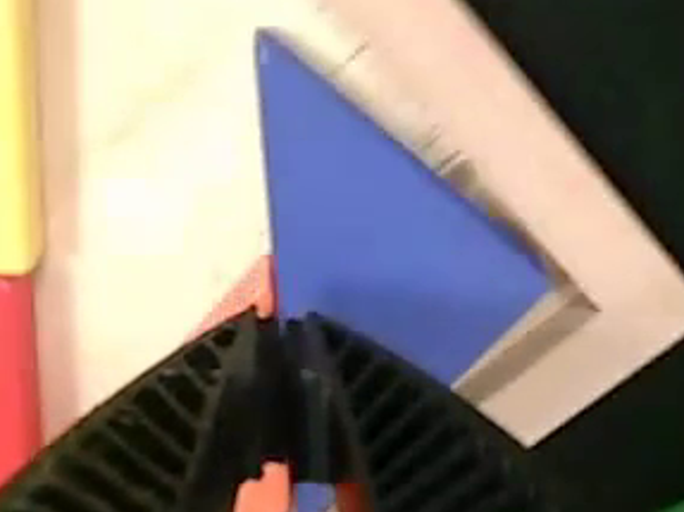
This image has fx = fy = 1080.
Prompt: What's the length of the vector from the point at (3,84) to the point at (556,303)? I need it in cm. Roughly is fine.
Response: Roughly 8 cm in a straight line.

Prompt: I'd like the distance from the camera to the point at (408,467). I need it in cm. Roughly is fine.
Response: Looks like 11 cm.

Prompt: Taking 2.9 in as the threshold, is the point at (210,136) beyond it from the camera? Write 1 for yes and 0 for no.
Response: 1

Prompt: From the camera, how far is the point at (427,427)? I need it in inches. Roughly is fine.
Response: Roughly 4 in from the viewpoint.

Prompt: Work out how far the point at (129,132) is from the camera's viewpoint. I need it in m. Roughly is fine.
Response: Depth: 0.14 m.

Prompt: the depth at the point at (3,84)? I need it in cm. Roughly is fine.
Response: The camera is 13 cm from the point at (3,84).

